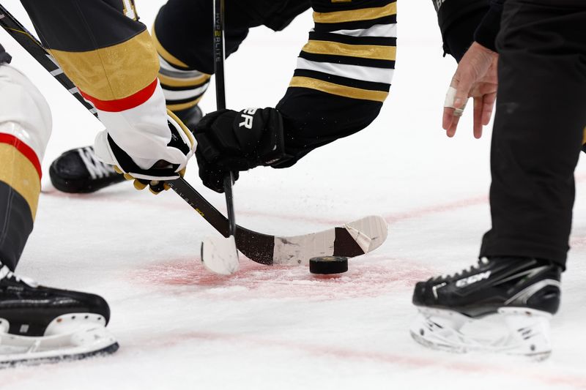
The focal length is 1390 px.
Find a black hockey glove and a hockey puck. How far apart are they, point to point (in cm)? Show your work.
Black hockey glove: at (237, 143), depth ~ 283.0 cm
Hockey puck: at (328, 265), depth ~ 264.1 cm
Difference in the image plane ~ 30.0 cm
Depth difference = 283.0 - 264.1 = 18.9 cm
Distance = sqrt(difference in the image plane**2 + depth difference**2) = sqrt(30.0**2 + 18.9**2) = 35.5 cm
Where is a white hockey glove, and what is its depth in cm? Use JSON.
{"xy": [146, 147], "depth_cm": 256.0}
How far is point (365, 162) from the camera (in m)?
3.912
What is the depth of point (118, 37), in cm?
236.3
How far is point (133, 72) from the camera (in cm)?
241.3
